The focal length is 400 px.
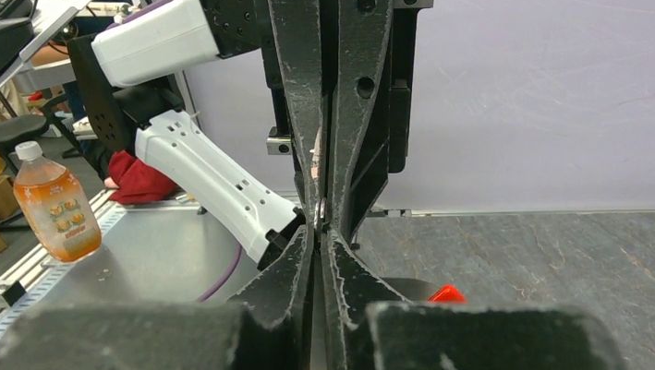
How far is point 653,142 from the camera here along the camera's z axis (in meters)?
0.627

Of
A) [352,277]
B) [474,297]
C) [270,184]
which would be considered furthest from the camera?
[270,184]

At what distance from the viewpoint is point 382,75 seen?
165 millimetres

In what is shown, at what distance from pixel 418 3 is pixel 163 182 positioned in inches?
29.27

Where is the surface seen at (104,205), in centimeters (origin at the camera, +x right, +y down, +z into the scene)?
(-46.3, 4.2, 81.9)

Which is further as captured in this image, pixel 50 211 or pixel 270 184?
pixel 270 184

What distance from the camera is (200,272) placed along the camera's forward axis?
1.977 ft

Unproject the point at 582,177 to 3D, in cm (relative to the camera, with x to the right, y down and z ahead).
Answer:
(42.9, -1.2, 67.5)

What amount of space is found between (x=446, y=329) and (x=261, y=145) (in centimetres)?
71.9

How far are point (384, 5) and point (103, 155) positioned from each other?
1443mm

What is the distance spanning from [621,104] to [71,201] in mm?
858

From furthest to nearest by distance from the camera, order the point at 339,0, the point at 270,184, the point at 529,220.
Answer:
the point at 270,184 → the point at 529,220 → the point at 339,0

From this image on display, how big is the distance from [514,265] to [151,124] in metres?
0.489

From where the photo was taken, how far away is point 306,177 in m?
0.164

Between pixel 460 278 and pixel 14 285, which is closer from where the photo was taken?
pixel 460 278

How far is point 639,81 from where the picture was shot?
0.585 m

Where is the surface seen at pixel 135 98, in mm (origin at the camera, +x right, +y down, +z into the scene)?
(-207, -93, 425)

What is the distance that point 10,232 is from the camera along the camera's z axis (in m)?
2.292

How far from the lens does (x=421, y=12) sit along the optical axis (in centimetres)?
58.3

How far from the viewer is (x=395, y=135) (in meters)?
0.205

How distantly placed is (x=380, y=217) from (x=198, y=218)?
33.3 cm

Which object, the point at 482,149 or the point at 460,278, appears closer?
the point at 460,278

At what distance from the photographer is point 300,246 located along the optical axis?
12.0 cm
